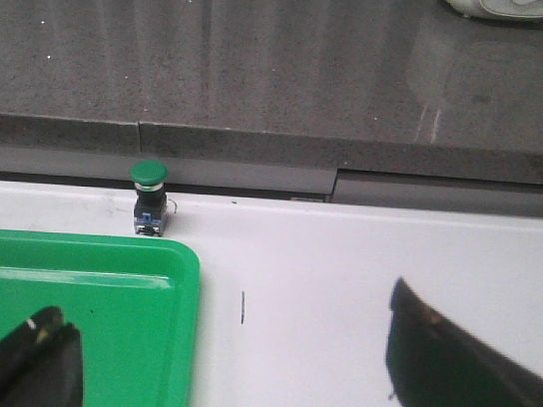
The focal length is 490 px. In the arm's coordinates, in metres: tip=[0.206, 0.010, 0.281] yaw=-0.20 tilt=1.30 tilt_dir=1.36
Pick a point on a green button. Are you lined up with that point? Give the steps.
Green button: at (149, 199)
Spot straight below the gripper: below the picture
Error right in the picture ≈ -0.073 m
Error up in the picture ≈ 0.331 m
Picture right, in the arm's axes = (cos(yaw), sin(yaw)) = (cos(-0.20), sin(-0.20)) = (0.980, -0.199)
Picture up, in the arm's axes = (-sin(yaw), cos(yaw)) = (0.199, 0.980)
Move = error right × picture right + error up × picture up = -0.073 × (0.980, -0.199) + 0.331 × (0.199, 0.980) = (-0.006, 0.339) m
New position = tip + move = (0.206, 0.010) + (-0.006, 0.339) = (0.200, 0.349) m
Distance to move = √((-0.006)² + 0.339²) = 0.339 m
Lined up (within 0.02 m)? 0.339 ≥ 0.02, so no
